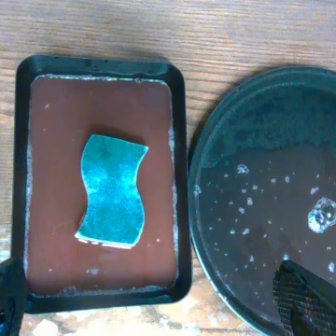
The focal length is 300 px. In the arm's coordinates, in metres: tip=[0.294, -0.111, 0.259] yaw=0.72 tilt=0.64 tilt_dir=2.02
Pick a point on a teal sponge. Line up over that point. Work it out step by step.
Teal sponge: pixel (113, 190)
Spot straight below the gripper: (105, 234)
Error right in the image ~ 0.007 m
Error up in the image ~ 0.048 m
Image right, in the arm's axes = (cos(yaw), sin(yaw)) = (cos(0.72), sin(0.72)) = (0.752, 0.659)
Image up, in the arm's axes = (-sin(yaw), cos(yaw)) = (-0.659, 0.752)
Move = error right * image right + error up * image up = 0.007 * (0.752, 0.659) + 0.048 * (-0.659, 0.752) = (-0.026, 0.041) m
New position = tip + move = (0.294, -0.111) + (-0.026, 0.041) = (0.268, -0.070) m
Length of the move = sqrt((-0.026)**2 + 0.041**2) = 0.049 m
Lined up already (within 0.02 m)? 0.049 >= 0.02, so no
